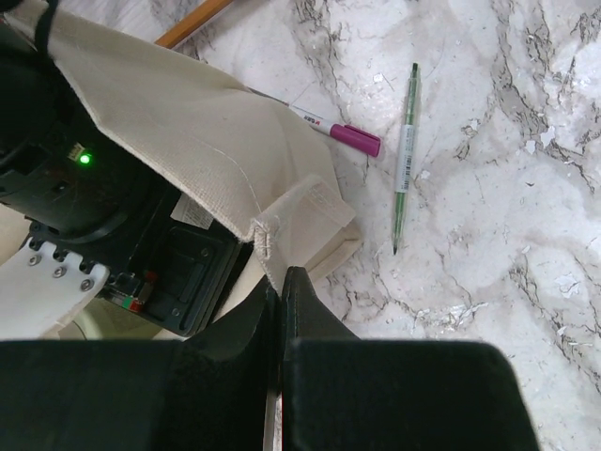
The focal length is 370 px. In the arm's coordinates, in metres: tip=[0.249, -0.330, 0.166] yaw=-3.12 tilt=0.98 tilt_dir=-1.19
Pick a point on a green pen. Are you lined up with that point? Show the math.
Green pen: pixel (408, 129)
Where the gripper would land if it went straight down: (384, 257)
Gap right in the picture ≈ 0.020 m
Gap up in the picture ≈ 0.094 m
Picture right, in the arm's axes = (cos(yaw), sin(yaw)) = (cos(-3.12), sin(-3.12)) = (-1.000, -0.022)
Picture up, in the arm's axes = (-sin(yaw), cos(yaw)) = (0.022, -1.000)
Move = gap right * picture right + gap up * picture up = 0.020 * (-1.000, -0.022) + 0.094 * (0.022, -1.000) = (-0.018, -0.094) m
Goal = tip + move = (0.249, -0.330) + (-0.018, -0.094) = (0.231, -0.424) m
Length of the move = sqrt((-0.018)^2 + (-0.094)^2) = 0.096 m
Lined up (within 0.02 m)? 0.096 >= 0.02, so no
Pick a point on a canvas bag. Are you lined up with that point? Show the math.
Canvas bag: pixel (230, 146)
Where the gripper would land if it went straight down: (384, 257)
Gap right in the picture ≈ -0.024 m
Gap up in the picture ≈ 0.055 m
Picture right, in the arm's axes = (cos(yaw), sin(yaw)) = (cos(-3.12), sin(-3.12)) = (-1.000, -0.022)
Picture up, in the arm's axes = (-sin(yaw), cos(yaw)) = (0.022, -1.000)
Move = gap right * picture right + gap up * picture up = -0.024 * (-1.000, -0.022) + 0.055 * (0.022, -1.000) = (0.025, -0.054) m
Goal = tip + move = (0.249, -0.330) + (0.025, -0.054) = (0.274, -0.384) m
Length of the move = sqrt(0.025^2 + (-0.054)^2) = 0.060 m
Lined up (within 0.02 m)? 0.060 >= 0.02, so no
